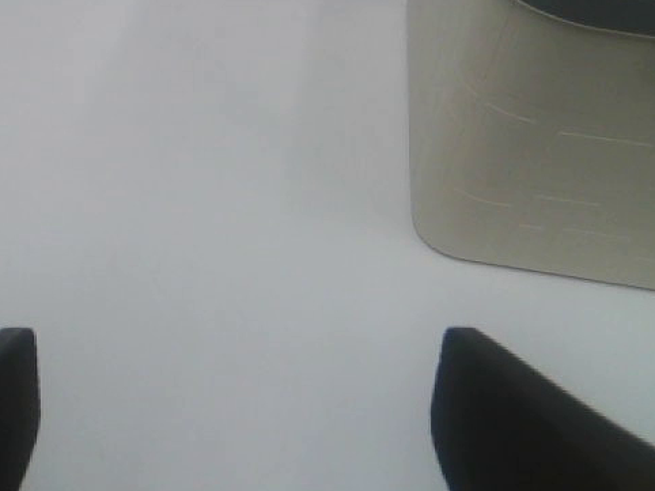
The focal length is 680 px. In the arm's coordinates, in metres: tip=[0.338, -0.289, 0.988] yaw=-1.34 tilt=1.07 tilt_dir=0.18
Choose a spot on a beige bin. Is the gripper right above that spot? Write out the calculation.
Beige bin: at (542, 128)
Where the gripper would land: below the picture
Gap right in the picture ≈ 0.175 m
Gap up in the picture ≈ 0.201 m
Picture right, in the arm's axes = (cos(yaw), sin(yaw)) = (cos(-1.34), sin(-1.34)) = (0.229, -0.973)
Picture up, in the arm's axes = (-sin(yaw), cos(yaw)) = (0.973, 0.229)
Move = gap right * picture right + gap up * picture up = 0.175 * (0.229, -0.973) + 0.201 * (0.973, 0.229) = (0.236, -0.124) m
Goal = tip + move = (0.338, -0.289) + (0.236, -0.124) = (0.574, -0.413) m
Length of the move = sqrt(0.236^2 + (-0.124)^2) = 0.267 m
Lined up (within 0.02 m)? 0.267 >= 0.02, so no
